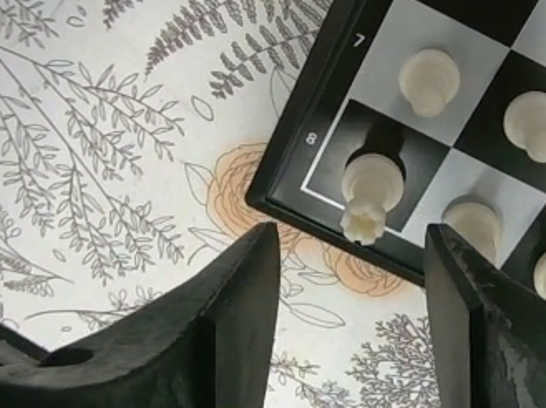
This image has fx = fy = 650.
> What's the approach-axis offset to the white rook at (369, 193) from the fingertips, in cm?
2.6
